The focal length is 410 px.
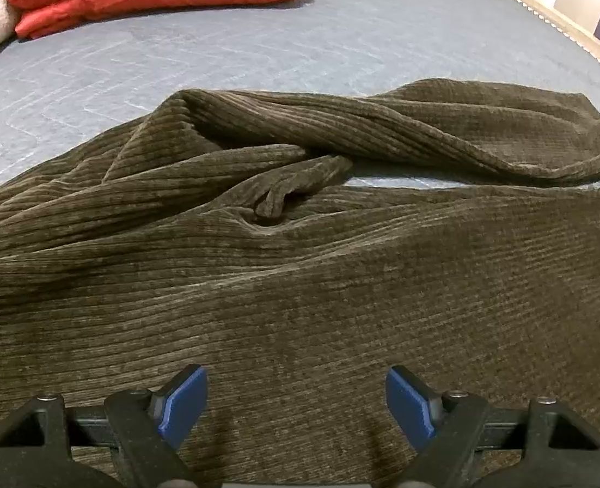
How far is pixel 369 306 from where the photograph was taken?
262 millimetres

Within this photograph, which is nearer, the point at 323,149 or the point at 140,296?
the point at 140,296

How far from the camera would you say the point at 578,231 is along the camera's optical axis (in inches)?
13.99

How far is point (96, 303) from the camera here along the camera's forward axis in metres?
0.22

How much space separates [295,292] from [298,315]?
0.048ft

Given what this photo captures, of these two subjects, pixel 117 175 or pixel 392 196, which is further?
pixel 392 196

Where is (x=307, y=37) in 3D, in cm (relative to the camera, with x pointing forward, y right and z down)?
(60.7, 1.3, -33.9)

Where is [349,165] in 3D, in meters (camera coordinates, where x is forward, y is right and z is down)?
(0.356, 0.044, -0.070)

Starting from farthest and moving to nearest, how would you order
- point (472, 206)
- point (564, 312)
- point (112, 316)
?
1. point (472, 206)
2. point (564, 312)
3. point (112, 316)

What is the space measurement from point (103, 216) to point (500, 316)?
0.29 m

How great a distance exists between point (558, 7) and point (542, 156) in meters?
1.44

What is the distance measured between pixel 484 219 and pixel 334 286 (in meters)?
0.17

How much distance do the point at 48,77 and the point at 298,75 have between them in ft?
1.25

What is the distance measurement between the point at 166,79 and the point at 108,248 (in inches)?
13.47

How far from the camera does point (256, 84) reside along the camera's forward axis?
0.48 meters

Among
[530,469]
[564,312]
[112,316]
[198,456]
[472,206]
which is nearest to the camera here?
[530,469]

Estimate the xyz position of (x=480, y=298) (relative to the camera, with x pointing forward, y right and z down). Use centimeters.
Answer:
(28.8, 13.8, 4.0)

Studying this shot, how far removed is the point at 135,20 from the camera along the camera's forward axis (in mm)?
648

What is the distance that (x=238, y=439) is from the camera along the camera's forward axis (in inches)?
7.75

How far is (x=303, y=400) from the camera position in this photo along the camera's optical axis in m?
0.22

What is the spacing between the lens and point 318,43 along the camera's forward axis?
1.942 feet

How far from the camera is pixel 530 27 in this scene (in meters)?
0.91

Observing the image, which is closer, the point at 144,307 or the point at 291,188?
the point at 144,307
